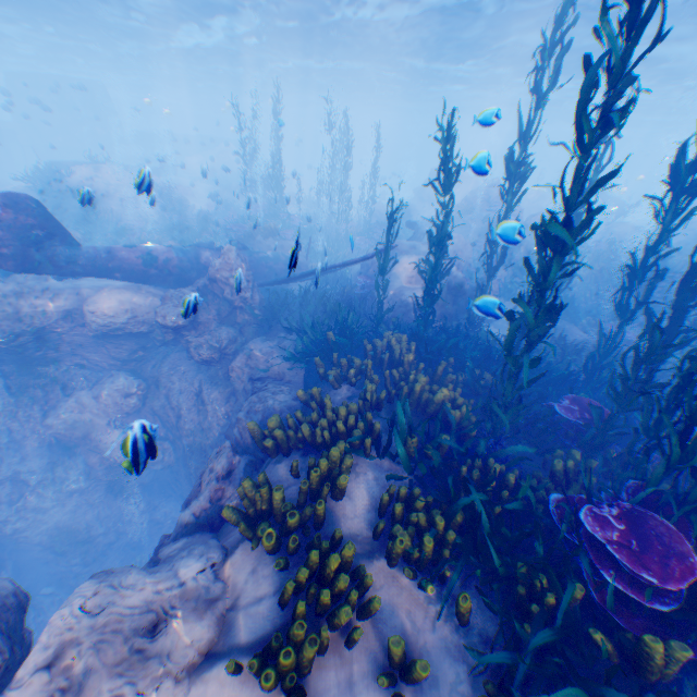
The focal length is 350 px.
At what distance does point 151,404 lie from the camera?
37.4 ft

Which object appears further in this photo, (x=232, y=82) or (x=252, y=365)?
(x=232, y=82)

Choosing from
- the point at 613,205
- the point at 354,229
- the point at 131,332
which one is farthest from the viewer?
the point at 613,205

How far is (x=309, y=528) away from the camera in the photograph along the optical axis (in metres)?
4.52

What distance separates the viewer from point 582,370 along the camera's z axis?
7875mm

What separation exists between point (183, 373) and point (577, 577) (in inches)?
424

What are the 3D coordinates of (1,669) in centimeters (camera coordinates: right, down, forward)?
(-367, 340, 369)

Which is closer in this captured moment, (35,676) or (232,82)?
(35,676)

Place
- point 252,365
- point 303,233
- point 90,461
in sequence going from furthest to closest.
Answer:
1. point 303,233
2. point 90,461
3. point 252,365

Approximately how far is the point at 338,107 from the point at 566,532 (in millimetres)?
65454

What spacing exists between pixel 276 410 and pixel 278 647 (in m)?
4.28

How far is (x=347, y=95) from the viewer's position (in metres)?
45.1

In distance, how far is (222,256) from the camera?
1070 centimetres

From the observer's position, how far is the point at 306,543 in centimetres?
443

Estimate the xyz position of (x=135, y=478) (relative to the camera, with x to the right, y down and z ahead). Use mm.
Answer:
(-7680, 4694, 12570)

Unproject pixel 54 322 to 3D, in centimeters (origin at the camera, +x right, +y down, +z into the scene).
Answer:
(-877, -76, 1041)

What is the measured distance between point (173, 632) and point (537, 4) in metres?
27.3

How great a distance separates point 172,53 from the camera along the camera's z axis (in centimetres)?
3275

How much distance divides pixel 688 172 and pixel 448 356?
5220mm

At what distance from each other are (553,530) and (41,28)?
46663 mm

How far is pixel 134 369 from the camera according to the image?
11875 millimetres

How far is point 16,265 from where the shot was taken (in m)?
8.65

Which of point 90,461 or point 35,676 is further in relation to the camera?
point 90,461
